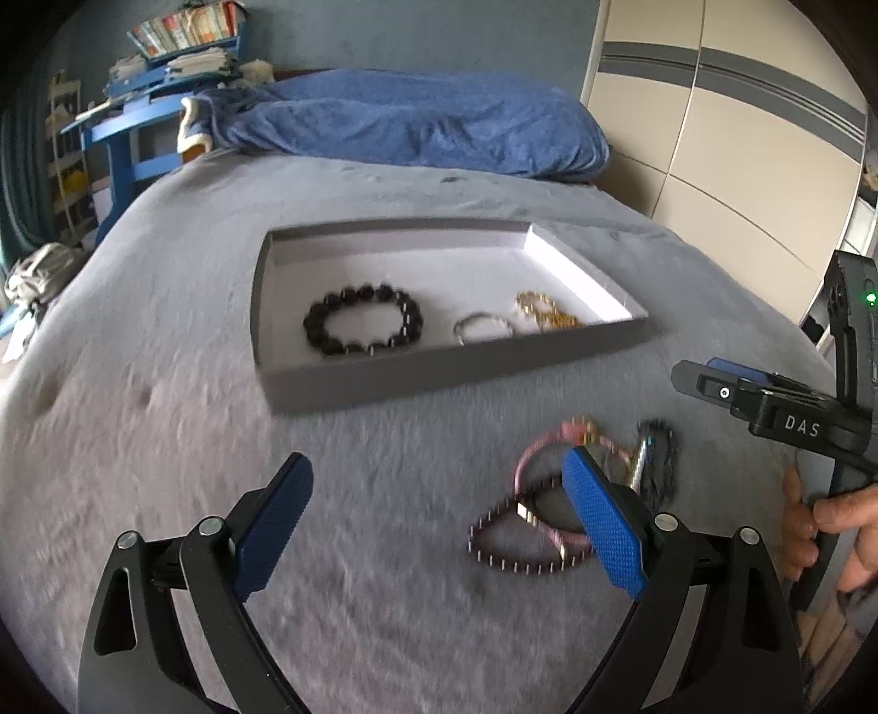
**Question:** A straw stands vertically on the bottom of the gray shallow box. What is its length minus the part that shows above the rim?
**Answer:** around 33 mm

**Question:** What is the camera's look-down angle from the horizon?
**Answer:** around 41°

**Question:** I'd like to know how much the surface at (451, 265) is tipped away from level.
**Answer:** around 2°

